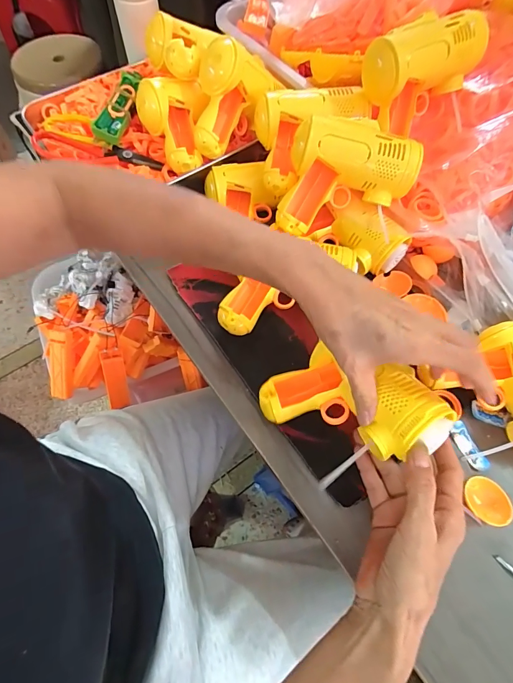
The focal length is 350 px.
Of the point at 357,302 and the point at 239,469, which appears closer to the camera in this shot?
the point at 357,302

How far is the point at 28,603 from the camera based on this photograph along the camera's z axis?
7.77 inches

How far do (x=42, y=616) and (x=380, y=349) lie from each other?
26.5cm

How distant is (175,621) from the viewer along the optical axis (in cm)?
34.0

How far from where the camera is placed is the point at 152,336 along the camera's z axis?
57.0 centimetres

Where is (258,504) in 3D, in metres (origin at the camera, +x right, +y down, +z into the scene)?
(0.005, 0.443, 0.946)

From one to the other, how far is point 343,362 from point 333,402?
7.1 centimetres

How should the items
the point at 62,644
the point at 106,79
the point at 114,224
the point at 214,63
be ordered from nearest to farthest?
the point at 62,644 → the point at 114,224 → the point at 214,63 → the point at 106,79

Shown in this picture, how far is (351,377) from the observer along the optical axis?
0.874 ft

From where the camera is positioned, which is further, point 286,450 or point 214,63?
point 214,63

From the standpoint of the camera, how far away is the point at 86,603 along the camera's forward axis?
0.788 feet

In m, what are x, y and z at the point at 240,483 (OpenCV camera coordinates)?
(-0.046, 0.397, 0.976)

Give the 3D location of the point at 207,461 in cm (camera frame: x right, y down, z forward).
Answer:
(-7.1, 17.4, 50.5)

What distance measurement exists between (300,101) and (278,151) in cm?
5.6

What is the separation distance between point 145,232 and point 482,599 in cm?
40.7

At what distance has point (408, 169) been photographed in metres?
0.366

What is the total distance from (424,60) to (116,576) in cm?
56.6

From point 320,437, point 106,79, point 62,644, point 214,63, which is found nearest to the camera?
point 62,644

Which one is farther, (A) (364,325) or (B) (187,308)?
(B) (187,308)

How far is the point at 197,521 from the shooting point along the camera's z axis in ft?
1.616

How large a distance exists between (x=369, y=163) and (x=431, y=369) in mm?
217

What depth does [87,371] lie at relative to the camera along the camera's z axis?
0.568 meters

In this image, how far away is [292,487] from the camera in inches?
12.98
